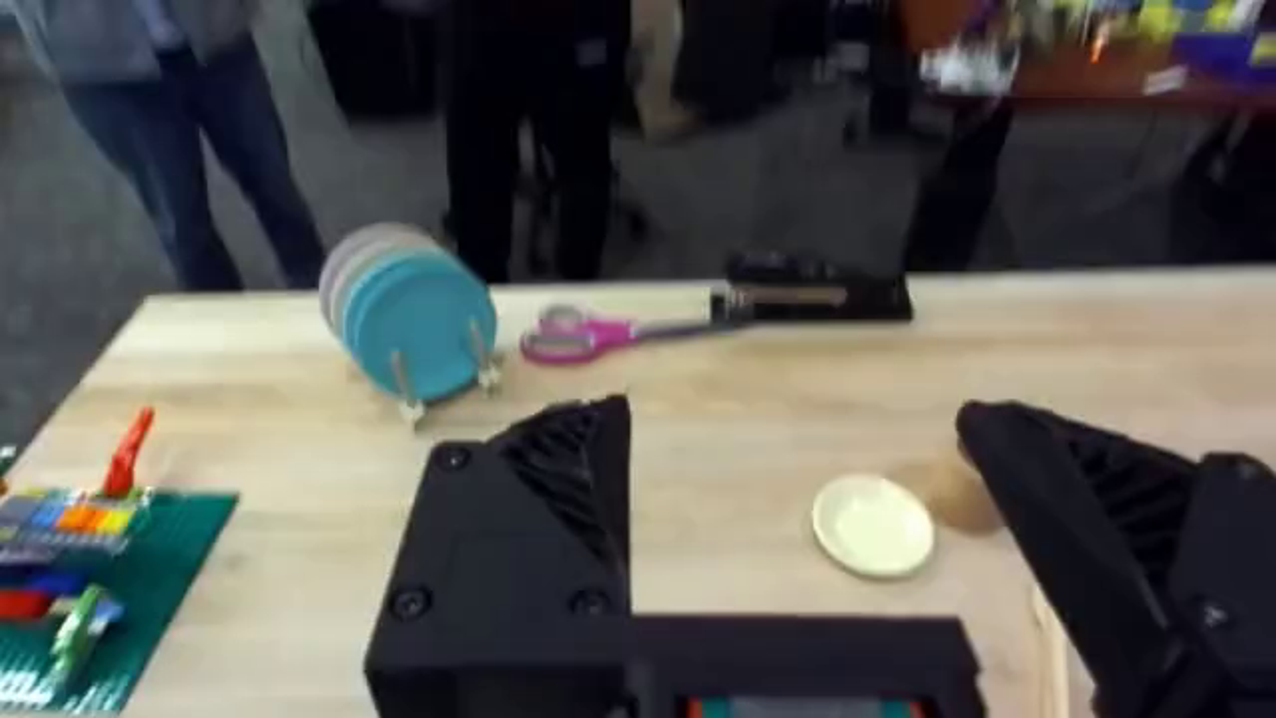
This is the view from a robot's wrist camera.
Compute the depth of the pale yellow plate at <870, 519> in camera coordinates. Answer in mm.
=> It's 504 millimeters away.
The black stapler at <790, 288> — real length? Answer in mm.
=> Around 161 millimeters long.
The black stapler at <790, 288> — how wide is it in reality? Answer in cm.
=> Looks like 6.0 centimeters.
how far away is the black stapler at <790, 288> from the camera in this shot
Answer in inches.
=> 25.5 inches or so.
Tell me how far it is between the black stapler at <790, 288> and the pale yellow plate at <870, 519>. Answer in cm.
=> Straight line: 22.8 centimeters.
